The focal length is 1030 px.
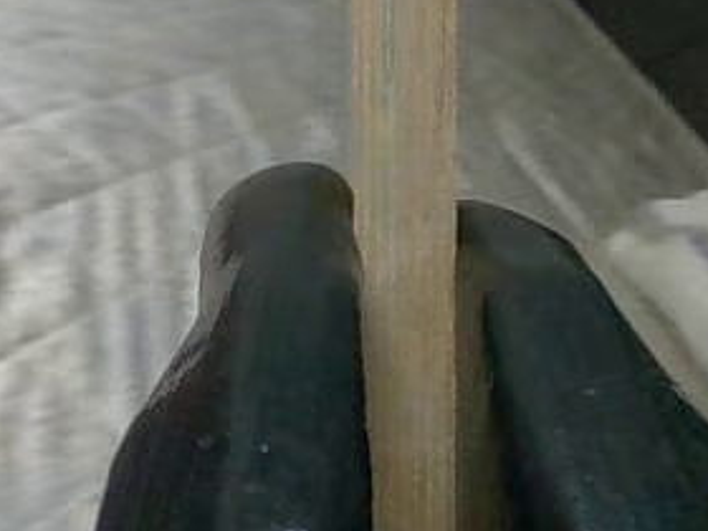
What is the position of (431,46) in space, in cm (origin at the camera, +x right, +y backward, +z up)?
(0.6, -7.9, 1.7)

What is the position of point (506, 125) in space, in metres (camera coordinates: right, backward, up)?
(0.171, -1.152, 0.158)

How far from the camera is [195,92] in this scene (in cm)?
93.4

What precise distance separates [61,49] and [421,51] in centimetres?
88.6

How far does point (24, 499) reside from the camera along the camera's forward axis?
0.534 metres

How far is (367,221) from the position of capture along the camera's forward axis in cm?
7.9

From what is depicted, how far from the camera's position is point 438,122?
80 millimetres

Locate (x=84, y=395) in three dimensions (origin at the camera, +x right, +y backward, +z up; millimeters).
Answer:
(-157, -603, -75)

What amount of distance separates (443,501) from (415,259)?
0.018 metres

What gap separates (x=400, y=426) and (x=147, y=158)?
768 mm

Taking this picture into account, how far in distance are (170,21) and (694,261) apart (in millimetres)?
554

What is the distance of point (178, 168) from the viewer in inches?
32.50

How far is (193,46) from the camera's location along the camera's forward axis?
3.286 feet

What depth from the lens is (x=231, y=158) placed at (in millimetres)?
866

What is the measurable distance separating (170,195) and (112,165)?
0.175 ft

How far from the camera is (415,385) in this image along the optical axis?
0.253 ft

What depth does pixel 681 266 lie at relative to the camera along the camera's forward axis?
91.0cm
